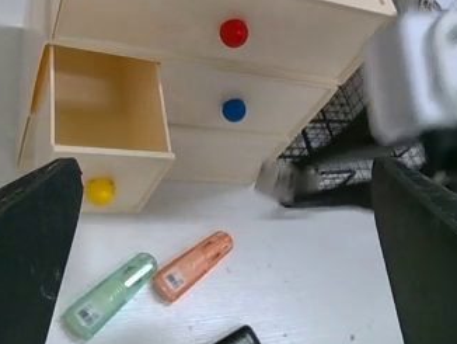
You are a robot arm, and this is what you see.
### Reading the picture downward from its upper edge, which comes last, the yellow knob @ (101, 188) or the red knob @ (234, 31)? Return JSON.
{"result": "the yellow knob"}

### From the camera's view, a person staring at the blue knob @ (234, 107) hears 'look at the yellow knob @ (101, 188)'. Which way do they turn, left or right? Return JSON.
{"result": "left"}

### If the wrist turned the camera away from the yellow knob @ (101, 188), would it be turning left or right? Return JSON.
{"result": "right"}

